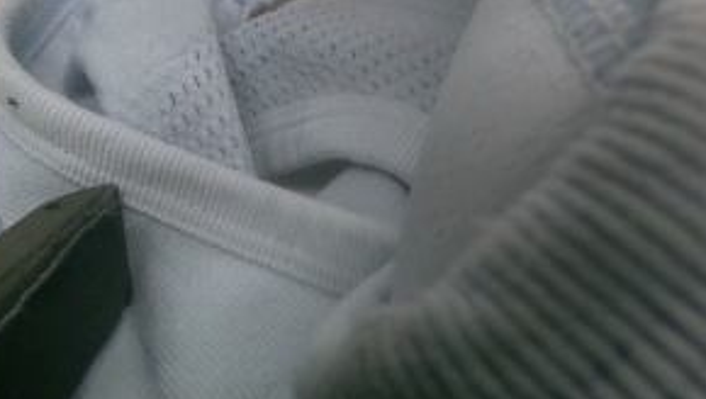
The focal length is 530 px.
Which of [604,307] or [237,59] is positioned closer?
[604,307]

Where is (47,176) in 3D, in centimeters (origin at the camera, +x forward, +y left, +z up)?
(9.4, 5.6, 0.4)

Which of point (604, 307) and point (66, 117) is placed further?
point (66, 117)

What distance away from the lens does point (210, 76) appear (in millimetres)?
101

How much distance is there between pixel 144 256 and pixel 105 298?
0.01m

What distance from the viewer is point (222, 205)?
0.304 feet

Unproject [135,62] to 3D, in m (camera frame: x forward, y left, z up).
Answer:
(0.101, 0.043, 0.027)

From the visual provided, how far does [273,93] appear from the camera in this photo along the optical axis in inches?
4.36

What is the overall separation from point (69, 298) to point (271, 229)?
0.03 metres

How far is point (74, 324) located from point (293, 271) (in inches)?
1.37

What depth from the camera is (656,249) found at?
0.06m

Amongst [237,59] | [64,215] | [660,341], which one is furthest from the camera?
[237,59]

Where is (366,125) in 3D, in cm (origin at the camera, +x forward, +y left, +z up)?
(10.9, -0.3, 1.5)

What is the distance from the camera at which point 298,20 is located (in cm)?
11.1

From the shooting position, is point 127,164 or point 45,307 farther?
point 127,164

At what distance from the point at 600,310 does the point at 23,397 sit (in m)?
0.07

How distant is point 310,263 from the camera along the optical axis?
0.09m

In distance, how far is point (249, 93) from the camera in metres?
0.11

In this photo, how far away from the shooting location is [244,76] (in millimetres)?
109

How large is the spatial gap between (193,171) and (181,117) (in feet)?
0.04

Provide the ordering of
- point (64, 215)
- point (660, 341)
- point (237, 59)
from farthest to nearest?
1. point (237, 59)
2. point (64, 215)
3. point (660, 341)

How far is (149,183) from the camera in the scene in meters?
0.09
